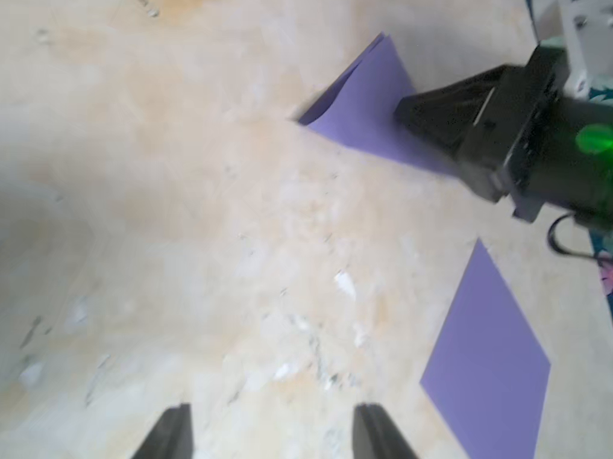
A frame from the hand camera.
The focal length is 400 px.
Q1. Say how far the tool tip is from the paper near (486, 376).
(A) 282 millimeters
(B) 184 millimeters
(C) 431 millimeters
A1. A

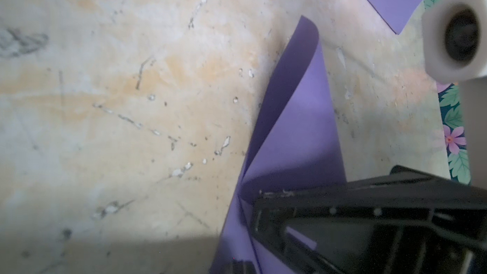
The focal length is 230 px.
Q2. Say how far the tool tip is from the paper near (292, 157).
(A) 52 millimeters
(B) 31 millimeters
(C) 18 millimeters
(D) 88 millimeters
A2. A

